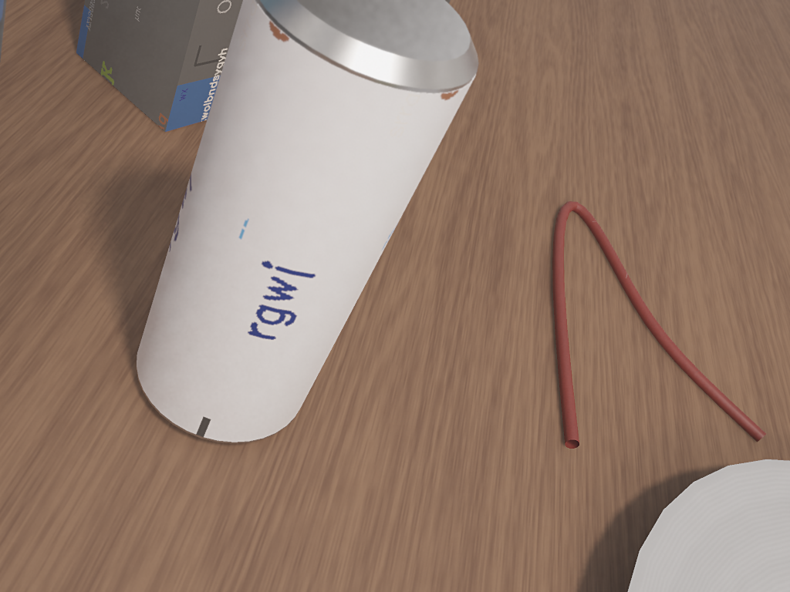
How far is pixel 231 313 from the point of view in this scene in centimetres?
21.0

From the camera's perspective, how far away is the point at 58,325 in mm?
256

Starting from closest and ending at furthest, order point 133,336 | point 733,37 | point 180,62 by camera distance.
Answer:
point 133,336
point 180,62
point 733,37

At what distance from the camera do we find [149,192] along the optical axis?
0.314 metres

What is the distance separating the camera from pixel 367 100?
6.62 inches

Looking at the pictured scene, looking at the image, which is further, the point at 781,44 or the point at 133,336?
the point at 781,44

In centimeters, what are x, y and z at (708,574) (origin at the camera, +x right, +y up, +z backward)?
(10.1, -9.0, -27.0)

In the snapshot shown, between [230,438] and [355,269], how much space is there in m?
0.071

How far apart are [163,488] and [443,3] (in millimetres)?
147

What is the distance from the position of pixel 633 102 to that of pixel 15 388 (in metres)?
0.453

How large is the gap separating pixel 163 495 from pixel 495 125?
0.987ft

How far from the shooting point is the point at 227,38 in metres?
0.331

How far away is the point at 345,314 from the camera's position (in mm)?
226

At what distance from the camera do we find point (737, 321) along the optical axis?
0.418 metres

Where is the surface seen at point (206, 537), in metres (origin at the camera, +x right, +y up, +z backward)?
(-0.051, -0.065, -0.227)

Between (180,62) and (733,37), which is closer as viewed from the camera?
(180,62)

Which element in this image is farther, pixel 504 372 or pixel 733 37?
pixel 733 37

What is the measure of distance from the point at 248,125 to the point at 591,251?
26.3cm

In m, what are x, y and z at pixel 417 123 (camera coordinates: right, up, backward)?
(0.005, 0.036, -0.177)

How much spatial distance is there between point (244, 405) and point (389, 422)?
6.3 cm

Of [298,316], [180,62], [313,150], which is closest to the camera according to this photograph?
[313,150]

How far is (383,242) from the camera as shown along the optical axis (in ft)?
0.689

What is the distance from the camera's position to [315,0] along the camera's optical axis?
0.556 feet
